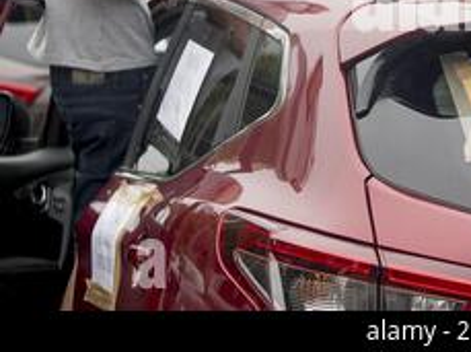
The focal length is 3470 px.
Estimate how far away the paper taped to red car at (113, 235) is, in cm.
785.5
